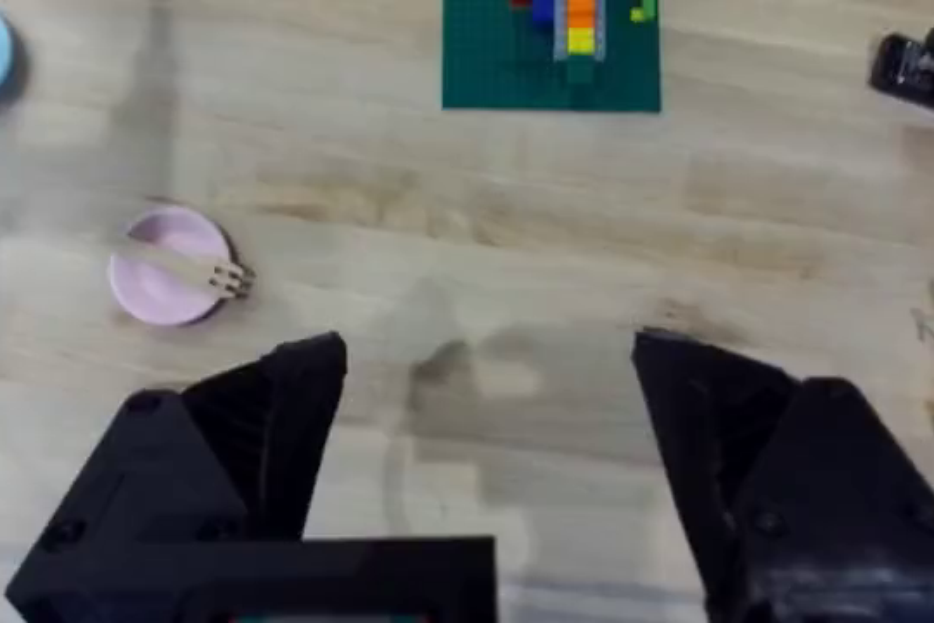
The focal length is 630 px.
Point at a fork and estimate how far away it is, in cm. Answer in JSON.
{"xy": [213, 276], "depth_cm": 41.9}
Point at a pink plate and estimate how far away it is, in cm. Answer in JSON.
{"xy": [168, 303], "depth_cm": 42.7}
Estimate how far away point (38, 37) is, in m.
0.45
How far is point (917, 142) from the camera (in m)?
0.47
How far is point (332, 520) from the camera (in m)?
0.42
